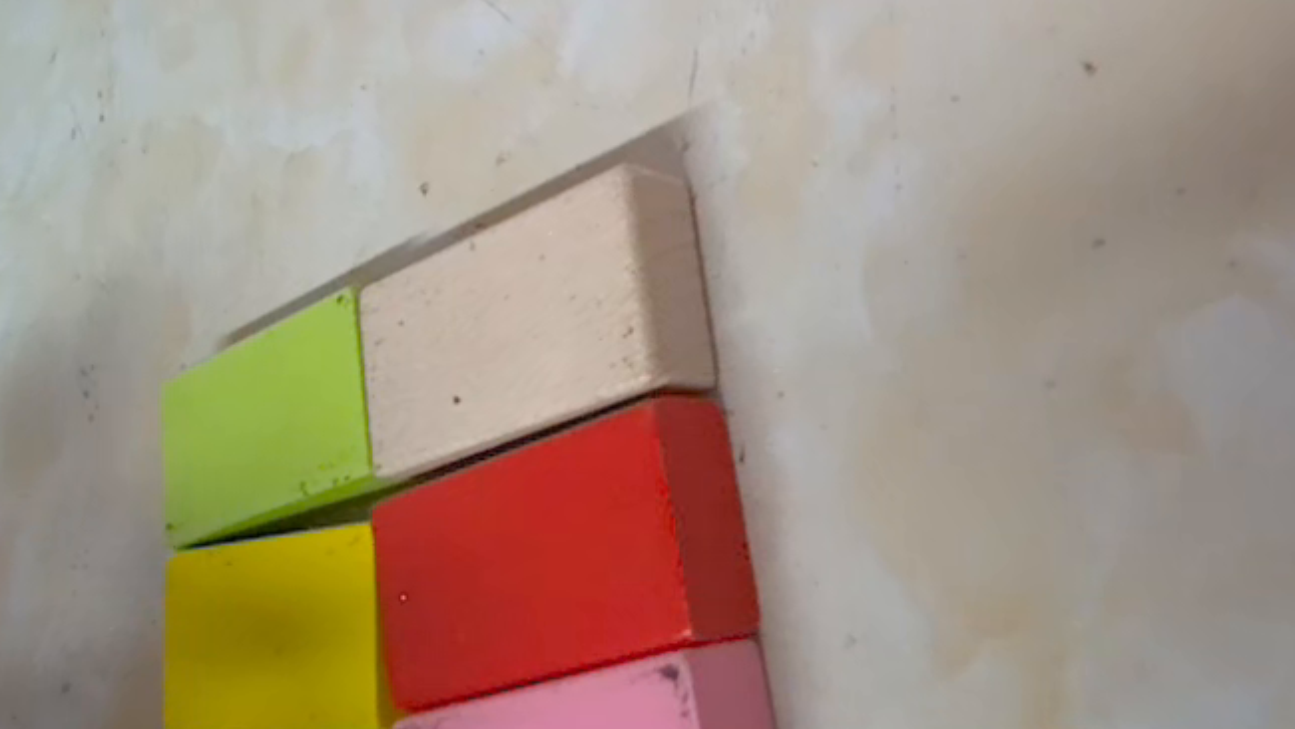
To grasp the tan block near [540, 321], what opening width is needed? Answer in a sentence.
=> Edge to edge, the tan block near [540, 321] spans 0.031 meters.
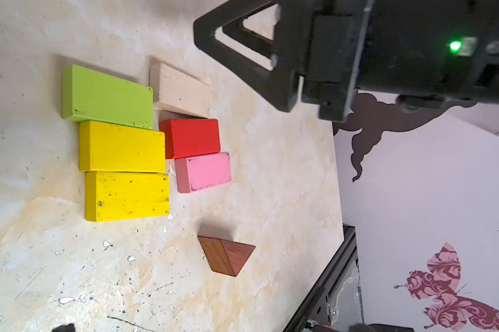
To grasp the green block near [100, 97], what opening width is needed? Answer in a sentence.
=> Edge to edge, the green block near [100, 97] spans 0.029 meters.
